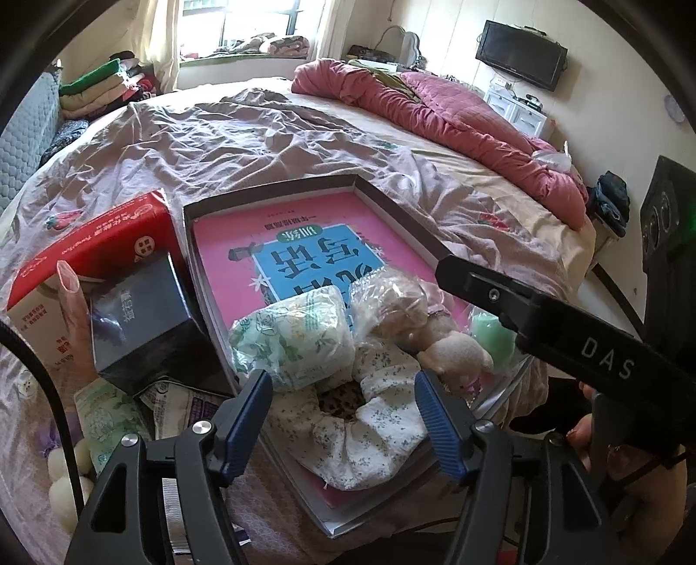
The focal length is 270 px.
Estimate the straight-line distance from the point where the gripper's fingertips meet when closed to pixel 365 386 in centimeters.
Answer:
1.8

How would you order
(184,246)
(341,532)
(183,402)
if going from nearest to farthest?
(341,532) < (183,402) < (184,246)

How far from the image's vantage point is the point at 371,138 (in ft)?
1.727

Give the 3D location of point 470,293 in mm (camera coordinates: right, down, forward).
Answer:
(58, -5, 115)

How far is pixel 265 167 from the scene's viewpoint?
1.049ft

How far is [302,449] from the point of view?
0.439ft

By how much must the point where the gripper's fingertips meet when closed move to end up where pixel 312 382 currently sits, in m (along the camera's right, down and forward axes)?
(-0.017, 0.007, 0.009)

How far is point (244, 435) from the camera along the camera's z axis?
0.253 feet

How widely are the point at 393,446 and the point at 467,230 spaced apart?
31.5cm

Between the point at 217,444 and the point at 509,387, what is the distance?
203 millimetres

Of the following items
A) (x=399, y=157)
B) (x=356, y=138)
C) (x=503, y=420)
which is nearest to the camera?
(x=503, y=420)

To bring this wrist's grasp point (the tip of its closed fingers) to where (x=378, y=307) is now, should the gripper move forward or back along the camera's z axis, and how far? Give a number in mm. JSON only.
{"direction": "forward", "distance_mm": 23}

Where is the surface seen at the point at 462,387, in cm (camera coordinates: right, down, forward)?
(8.1, 5.8, 16.7)

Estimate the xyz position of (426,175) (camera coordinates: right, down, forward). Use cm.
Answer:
(14.2, -22.6, 41.6)

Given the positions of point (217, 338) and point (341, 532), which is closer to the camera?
point (341, 532)

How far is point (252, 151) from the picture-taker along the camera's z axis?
1.334 feet

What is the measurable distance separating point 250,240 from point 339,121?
0.550m

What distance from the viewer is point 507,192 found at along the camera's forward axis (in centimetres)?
52.6

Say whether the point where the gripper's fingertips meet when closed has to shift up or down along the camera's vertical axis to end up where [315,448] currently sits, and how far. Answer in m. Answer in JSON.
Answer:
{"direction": "down", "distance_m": 0.044}

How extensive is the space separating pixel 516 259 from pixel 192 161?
1.819 feet

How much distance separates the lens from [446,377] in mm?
161

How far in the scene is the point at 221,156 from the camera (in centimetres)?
38.0

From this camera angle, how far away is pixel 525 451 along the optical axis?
0.061 m

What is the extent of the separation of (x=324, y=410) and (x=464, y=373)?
0.094m

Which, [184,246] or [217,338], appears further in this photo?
[184,246]

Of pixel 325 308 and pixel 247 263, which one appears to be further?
pixel 247 263

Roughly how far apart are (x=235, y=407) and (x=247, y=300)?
136 millimetres
